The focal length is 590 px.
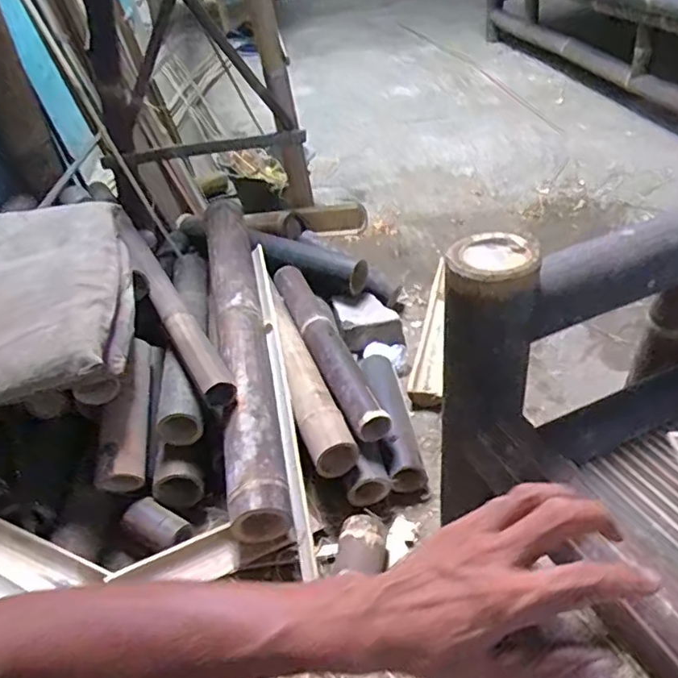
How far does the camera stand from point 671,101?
6.051 ft

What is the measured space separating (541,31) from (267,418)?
7.618 feet

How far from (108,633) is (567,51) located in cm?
238.0

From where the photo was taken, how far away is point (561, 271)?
504 millimetres

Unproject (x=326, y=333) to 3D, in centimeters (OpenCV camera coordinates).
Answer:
(-2.1, -0.9, 104.0)

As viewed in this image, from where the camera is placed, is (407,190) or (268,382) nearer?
(268,382)

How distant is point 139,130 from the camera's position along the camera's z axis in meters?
1.287

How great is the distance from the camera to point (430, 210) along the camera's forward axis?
5.456 feet

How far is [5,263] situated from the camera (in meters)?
0.881

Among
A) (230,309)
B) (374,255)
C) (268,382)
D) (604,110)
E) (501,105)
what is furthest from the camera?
(501,105)

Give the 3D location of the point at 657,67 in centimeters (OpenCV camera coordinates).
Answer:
(97.3, -82.9, 185.7)

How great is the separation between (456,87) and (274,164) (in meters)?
1.180

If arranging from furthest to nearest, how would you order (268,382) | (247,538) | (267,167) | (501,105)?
1. (501,105)
2. (267,167)
3. (268,382)
4. (247,538)

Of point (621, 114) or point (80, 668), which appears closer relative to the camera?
point (80, 668)

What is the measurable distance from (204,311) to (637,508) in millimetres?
833

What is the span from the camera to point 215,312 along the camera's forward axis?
41.72 inches

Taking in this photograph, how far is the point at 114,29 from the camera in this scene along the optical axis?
1.321 meters

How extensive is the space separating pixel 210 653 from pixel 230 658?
12 mm

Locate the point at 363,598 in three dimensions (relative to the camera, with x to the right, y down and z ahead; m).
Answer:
(0.015, 0.158, 0.355)

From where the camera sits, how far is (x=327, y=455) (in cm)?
83.6

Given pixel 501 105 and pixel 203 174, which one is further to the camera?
pixel 501 105

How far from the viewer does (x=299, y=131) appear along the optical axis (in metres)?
1.306

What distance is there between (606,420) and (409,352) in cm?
61.4
